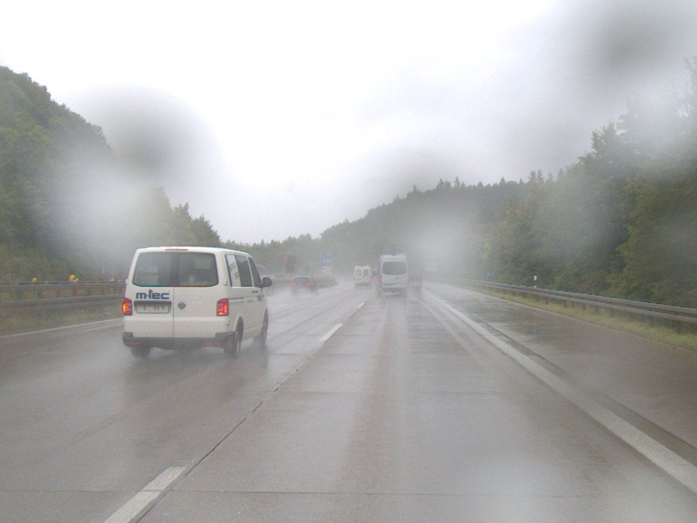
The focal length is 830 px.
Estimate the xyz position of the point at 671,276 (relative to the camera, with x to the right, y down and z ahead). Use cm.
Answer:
(1311, 55, 3278)

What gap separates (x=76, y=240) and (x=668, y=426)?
347 inches

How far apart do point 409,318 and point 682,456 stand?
63.5 metres

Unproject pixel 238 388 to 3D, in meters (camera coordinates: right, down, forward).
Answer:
(-1.71, 1.89, 12.98)

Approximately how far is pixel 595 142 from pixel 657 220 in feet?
39.9

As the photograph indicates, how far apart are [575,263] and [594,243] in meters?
5.85

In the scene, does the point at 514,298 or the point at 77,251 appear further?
the point at 514,298

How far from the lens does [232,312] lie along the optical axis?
43.0 feet

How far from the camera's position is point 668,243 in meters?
32.9

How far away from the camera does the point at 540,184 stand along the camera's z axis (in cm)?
6503

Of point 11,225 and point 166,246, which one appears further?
point 11,225

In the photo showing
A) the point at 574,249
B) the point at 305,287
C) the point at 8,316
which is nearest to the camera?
the point at 8,316

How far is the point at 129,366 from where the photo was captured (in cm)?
1286

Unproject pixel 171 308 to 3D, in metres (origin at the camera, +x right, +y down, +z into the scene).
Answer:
(-2.72, 0.70, 12.98)

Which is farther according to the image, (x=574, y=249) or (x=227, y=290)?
(x=574, y=249)

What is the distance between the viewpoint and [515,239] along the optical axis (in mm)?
69267

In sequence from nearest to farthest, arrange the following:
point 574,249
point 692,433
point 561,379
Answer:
1. point 692,433
2. point 561,379
3. point 574,249

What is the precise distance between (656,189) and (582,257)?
13.6m

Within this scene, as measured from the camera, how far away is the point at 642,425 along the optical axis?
26.4 feet

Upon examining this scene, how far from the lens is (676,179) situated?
1218 inches

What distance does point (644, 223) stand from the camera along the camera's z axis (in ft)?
110

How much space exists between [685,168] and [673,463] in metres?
23.7

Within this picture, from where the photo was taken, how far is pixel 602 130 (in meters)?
43.6
